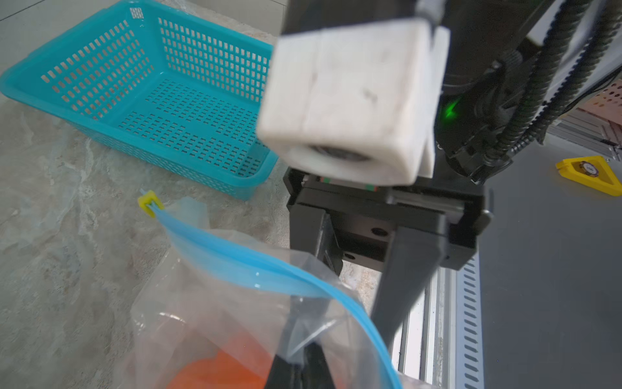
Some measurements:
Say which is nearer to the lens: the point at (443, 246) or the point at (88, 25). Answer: The point at (443, 246)
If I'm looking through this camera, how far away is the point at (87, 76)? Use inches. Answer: 13.3 inches
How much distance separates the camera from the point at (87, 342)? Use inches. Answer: 9.8 inches
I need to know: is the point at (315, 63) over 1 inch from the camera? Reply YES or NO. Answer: YES
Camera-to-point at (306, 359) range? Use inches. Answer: 2.7 inches
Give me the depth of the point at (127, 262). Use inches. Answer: 11.4 inches
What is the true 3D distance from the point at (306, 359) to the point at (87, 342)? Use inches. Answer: 12.7 inches
